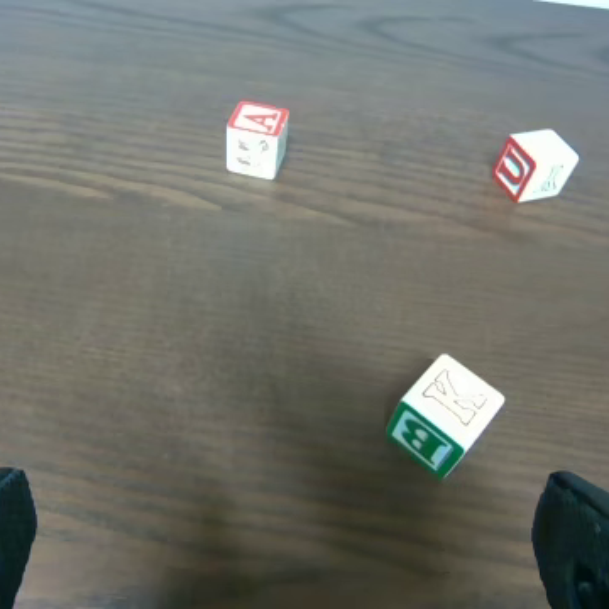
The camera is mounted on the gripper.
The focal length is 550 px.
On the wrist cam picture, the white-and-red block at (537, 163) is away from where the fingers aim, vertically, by 0.3 in up.
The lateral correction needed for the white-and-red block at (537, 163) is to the right.
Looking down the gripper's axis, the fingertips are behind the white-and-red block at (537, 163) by 9.6 in.
